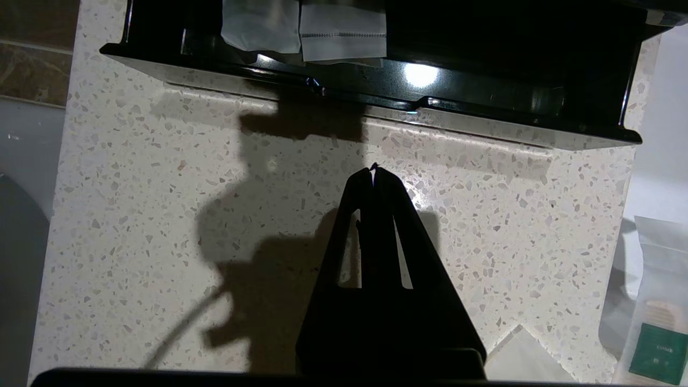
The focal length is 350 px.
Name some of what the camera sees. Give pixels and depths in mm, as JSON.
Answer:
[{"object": "speckled counter", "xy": [161, 214], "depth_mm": 199}]

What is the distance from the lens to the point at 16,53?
1.524 feet

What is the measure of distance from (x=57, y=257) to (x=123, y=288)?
0.04 meters

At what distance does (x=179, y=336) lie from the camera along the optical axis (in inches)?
7.93

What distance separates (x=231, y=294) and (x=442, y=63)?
168 millimetres

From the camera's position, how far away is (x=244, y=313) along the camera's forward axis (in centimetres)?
19.9

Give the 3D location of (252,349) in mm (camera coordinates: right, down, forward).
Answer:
(-51, 86, 200)

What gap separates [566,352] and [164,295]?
22.9 cm

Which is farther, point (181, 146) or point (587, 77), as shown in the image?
point (181, 146)

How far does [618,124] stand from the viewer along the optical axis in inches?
5.47

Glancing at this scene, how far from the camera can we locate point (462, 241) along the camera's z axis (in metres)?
0.19

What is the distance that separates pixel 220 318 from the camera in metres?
0.20

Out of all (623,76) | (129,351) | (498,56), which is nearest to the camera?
(623,76)

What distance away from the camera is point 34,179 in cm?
45.0

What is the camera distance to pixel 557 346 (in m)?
0.19

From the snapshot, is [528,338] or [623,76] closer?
[623,76]

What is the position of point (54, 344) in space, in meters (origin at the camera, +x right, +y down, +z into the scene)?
(-0.168, 0.085, 0.204)

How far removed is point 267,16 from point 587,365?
0.25 meters
